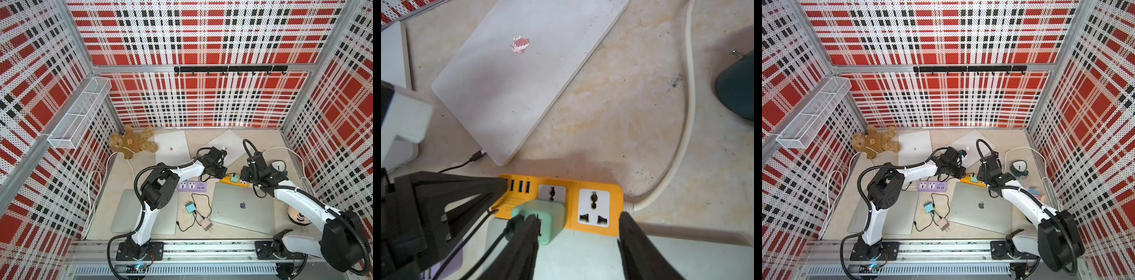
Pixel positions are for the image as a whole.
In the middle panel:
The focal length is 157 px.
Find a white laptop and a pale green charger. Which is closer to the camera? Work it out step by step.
White laptop: at (520, 84), depth ≈ 24.2 cm
Pale green charger: at (545, 210), depth ≈ 13.9 cm
Compare the depths: 13.9 < 24.2
Closer: pale green charger
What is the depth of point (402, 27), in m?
0.340
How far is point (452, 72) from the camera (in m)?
0.279
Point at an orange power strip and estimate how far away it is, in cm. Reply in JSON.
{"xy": [571, 193], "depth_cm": 17.8}
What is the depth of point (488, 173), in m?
0.240
